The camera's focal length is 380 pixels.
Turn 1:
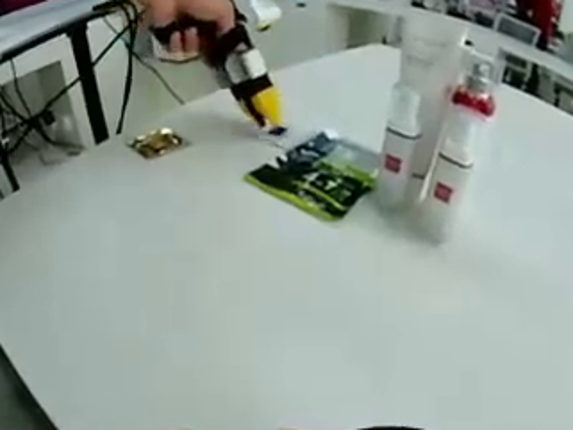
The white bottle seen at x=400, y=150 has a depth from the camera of 31.2cm.
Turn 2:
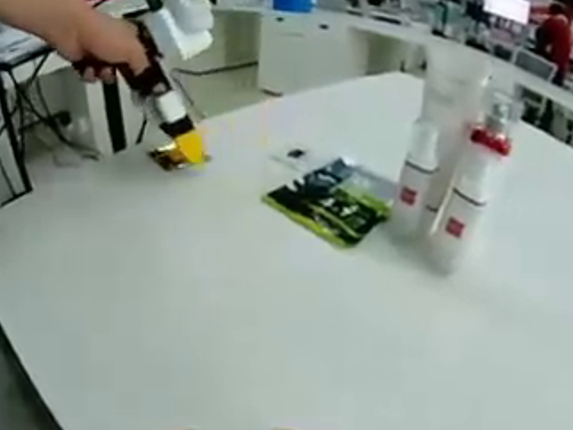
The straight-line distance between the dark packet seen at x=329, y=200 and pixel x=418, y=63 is 452.3cm.
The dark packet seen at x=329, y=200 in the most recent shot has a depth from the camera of 39.7cm.
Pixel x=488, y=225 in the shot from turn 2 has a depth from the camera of 40.7cm.
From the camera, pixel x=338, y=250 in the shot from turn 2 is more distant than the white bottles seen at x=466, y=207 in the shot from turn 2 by 5.0cm.
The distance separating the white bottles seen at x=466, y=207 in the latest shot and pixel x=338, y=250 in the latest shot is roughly 12.0cm.
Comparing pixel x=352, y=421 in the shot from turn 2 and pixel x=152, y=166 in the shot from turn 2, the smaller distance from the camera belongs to pixel x=352, y=421 in the shot from turn 2.
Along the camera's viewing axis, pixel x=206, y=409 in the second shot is 19.9cm out.
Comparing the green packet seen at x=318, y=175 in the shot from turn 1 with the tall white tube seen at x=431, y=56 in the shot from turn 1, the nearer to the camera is the tall white tube.
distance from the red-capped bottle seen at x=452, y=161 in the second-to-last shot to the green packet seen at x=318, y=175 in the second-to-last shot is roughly 14.9cm
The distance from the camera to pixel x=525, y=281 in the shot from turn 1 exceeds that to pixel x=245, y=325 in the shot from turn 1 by 4.9cm.
